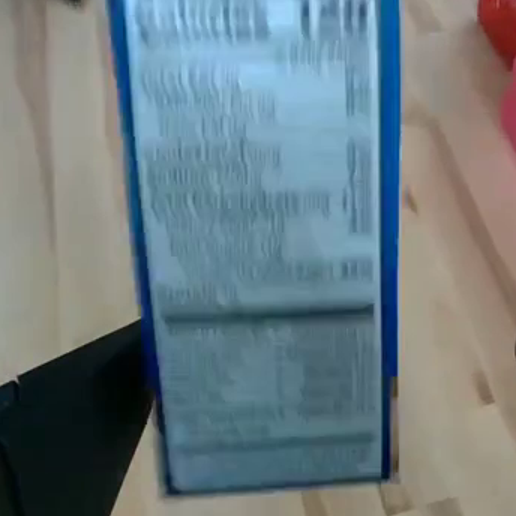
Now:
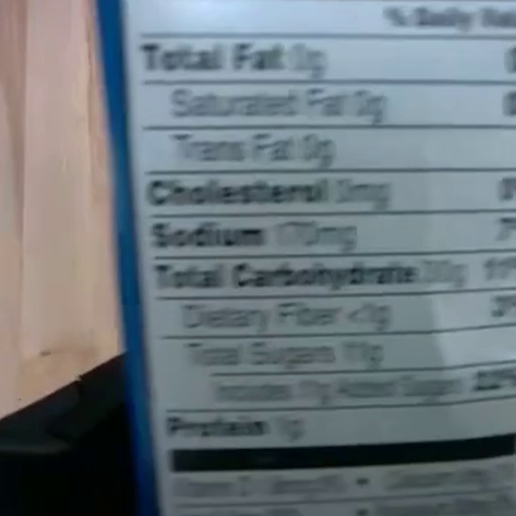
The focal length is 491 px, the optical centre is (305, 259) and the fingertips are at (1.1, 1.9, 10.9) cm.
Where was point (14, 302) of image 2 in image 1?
[51, 303]
